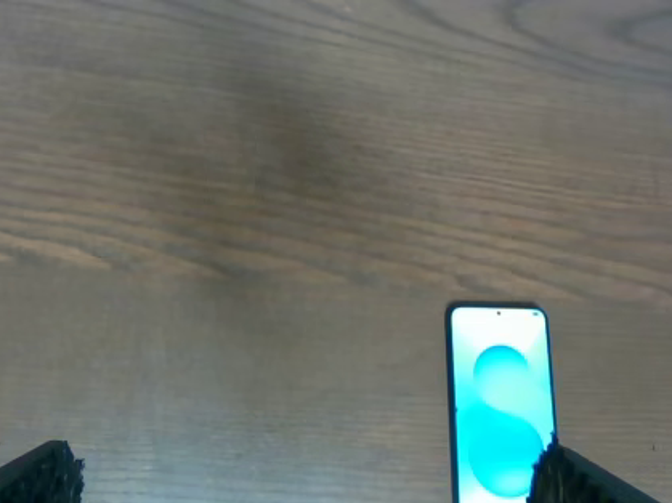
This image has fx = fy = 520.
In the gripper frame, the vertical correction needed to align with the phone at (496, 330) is 0.116 meters down.
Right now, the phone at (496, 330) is 0.302 meters from the gripper tips.
